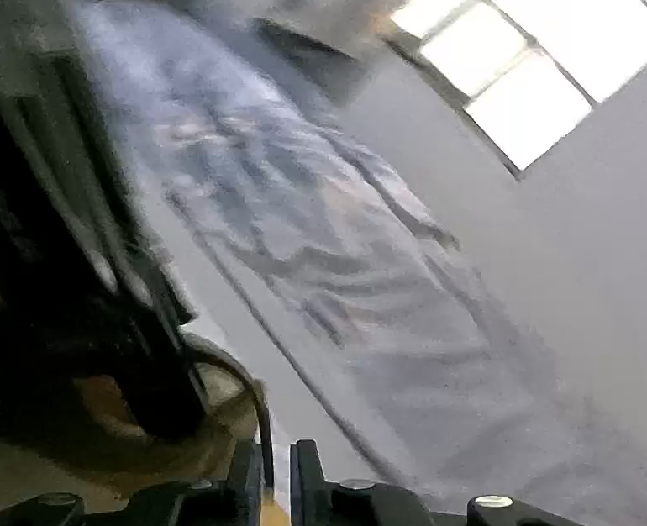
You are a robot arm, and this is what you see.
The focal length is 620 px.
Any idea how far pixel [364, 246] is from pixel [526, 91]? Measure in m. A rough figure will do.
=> about 0.87 m
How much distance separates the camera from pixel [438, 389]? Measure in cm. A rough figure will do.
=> about 90 cm
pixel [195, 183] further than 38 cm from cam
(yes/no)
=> yes
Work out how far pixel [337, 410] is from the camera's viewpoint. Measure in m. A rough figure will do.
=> about 0.69 m
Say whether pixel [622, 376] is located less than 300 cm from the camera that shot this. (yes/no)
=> yes
